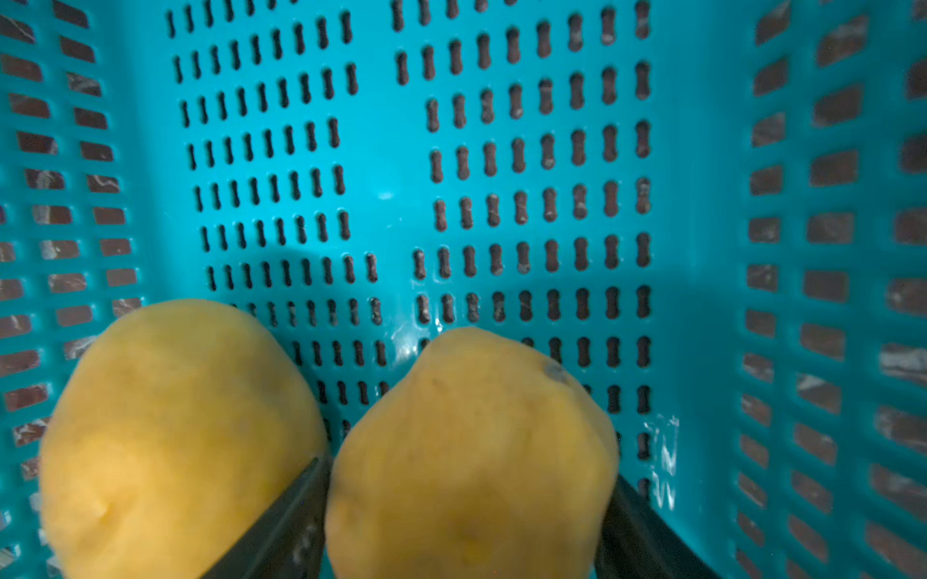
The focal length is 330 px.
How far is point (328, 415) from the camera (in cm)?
13.1
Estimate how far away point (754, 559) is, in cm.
8.7
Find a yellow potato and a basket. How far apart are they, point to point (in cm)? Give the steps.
Yellow potato: pixel (474, 475), depth ≈ 6.4 cm
Basket: pixel (629, 184), depth ≈ 9.8 cm
Gap across the image ≈ 8.0 cm
Depth gap = 9.8 - 6.4 = 3.4 cm
Total distance = √(gap across the image² + depth gap²) = √(8.0² + 3.4²) = 8.7 cm
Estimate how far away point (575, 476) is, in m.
0.06
